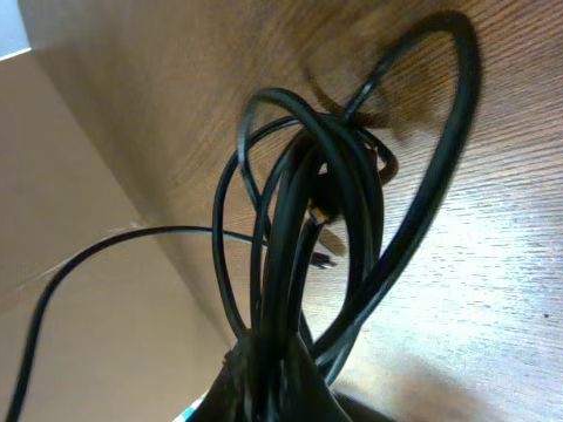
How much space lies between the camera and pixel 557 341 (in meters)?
0.175

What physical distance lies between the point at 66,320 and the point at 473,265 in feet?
2.605

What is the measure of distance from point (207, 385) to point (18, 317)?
41.1cm

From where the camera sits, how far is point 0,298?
709 mm

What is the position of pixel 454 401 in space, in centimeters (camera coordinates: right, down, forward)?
(12.2, 13.5, 26.9)

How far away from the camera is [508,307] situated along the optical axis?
0.187m

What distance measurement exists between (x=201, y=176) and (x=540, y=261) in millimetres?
324

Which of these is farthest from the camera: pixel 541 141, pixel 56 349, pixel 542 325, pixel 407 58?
pixel 56 349

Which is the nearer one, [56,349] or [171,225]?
[171,225]

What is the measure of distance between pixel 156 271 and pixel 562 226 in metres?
0.806

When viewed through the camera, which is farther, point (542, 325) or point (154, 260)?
point (154, 260)

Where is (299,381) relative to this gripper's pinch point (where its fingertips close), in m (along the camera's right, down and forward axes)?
(0.005, -0.005, -0.028)

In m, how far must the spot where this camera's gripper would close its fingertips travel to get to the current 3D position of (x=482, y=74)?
0.120

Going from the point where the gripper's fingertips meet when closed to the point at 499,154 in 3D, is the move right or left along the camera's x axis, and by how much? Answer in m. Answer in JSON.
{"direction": "right", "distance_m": 0.086}

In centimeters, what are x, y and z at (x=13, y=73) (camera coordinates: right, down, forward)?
(-55.1, -28.3, 76.4)

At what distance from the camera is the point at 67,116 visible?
79.9cm

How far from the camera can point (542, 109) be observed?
12.9 cm

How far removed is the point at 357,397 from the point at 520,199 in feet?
1.095

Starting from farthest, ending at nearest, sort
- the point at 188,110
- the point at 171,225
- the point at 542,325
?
the point at 171,225, the point at 188,110, the point at 542,325

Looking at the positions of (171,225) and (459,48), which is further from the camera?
(171,225)

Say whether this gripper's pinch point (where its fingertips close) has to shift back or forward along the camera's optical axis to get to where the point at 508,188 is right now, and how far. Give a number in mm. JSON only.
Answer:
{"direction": "forward", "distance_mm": 58}

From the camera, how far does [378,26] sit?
0.158 meters

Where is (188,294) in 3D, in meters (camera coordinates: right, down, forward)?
(-0.213, 0.191, 0.866)

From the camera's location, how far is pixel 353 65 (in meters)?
0.178

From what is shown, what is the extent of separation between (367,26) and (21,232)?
805 millimetres

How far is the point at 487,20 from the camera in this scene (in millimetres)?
127

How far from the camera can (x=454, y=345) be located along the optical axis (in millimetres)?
235
